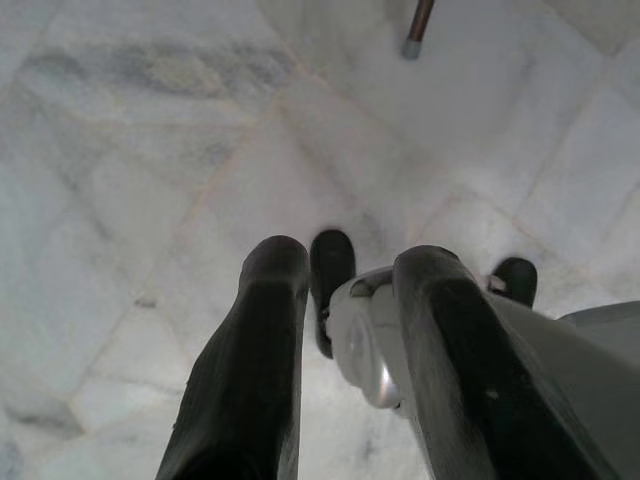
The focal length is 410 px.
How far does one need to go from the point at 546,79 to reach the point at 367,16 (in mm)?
290

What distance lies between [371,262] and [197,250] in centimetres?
26.6

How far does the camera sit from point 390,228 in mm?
617

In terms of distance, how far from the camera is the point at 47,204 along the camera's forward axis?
59.5 cm

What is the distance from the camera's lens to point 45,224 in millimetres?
597

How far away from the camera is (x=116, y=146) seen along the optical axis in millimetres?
592

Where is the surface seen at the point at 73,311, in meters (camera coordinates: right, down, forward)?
(-0.382, 0.112, 0.606)

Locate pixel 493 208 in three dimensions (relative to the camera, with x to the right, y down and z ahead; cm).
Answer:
(26.4, -4.7, 62.2)

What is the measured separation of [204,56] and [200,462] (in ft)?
2.039

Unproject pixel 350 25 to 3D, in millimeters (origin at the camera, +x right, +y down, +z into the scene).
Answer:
(40, -316, 592)

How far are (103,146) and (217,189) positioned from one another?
180 millimetres

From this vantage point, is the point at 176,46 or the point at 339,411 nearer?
the point at 176,46

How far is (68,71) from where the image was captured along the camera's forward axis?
1.910ft

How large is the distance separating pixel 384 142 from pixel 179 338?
43.4 centimetres

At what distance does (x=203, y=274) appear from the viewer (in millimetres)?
610

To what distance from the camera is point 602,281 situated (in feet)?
2.096

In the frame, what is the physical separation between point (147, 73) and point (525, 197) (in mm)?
603

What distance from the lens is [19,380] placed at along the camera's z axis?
0.609 m

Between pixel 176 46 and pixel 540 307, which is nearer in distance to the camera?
pixel 176 46

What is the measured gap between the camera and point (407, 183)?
61.3 cm
